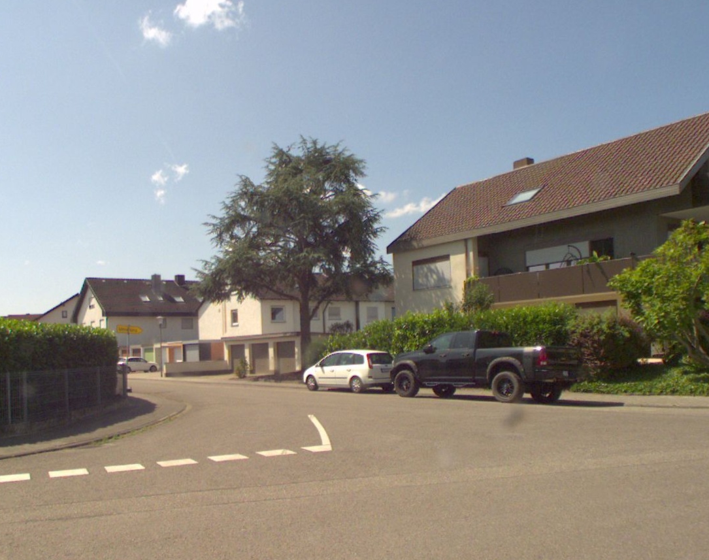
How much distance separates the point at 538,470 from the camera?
7747mm

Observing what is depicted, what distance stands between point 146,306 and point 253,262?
41.3 meters

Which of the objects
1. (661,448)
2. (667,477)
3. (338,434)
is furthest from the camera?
(338,434)

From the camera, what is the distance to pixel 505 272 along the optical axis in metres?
31.8

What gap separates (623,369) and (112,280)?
202ft

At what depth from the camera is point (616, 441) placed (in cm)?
999

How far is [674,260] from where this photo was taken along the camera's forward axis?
2024 cm

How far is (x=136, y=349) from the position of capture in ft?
197

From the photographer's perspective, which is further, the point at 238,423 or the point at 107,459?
the point at 238,423

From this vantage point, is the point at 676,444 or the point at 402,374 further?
the point at 402,374

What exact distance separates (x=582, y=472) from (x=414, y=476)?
182 centimetres

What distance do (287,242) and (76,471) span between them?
3108 cm

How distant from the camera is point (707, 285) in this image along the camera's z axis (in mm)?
19629

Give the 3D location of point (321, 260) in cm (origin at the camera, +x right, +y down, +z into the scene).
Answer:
(-199, -99, 3374)

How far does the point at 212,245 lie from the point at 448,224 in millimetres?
13266

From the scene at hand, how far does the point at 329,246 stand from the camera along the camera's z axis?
33.8 metres

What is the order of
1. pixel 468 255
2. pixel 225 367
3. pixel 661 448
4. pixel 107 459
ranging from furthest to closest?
pixel 225 367 > pixel 468 255 > pixel 661 448 > pixel 107 459

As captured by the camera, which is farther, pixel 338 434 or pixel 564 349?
pixel 564 349

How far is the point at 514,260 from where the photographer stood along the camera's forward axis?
103ft

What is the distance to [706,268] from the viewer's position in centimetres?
1979

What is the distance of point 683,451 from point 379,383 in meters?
14.9

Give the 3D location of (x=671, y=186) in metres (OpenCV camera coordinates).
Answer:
(10.63, -3.08, 25.39)

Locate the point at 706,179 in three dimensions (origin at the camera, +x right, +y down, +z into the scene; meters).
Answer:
(11.99, -3.37, 26.03)
